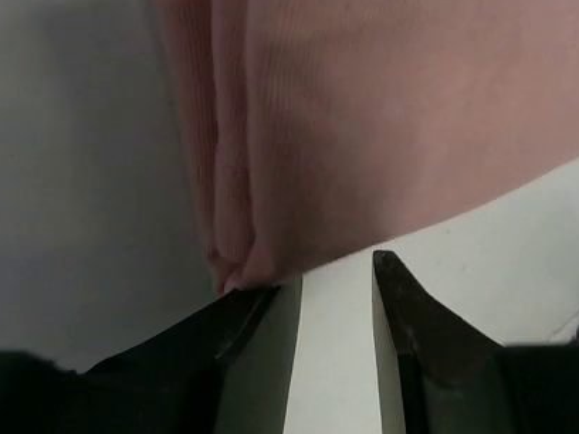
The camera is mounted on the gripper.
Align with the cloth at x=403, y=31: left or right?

Right

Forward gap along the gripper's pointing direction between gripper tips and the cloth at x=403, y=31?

Around 0.012 m

